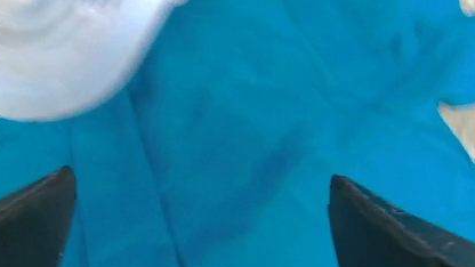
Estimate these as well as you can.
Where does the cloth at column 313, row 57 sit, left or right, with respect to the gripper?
right
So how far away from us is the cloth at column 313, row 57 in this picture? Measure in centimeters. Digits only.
29.4
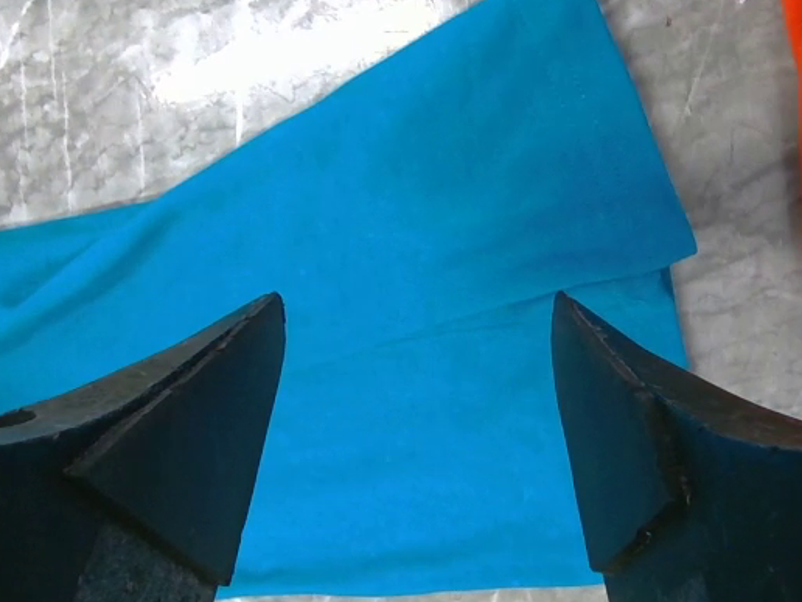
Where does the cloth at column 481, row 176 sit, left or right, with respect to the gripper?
right
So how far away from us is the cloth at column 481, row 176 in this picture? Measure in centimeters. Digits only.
20.4
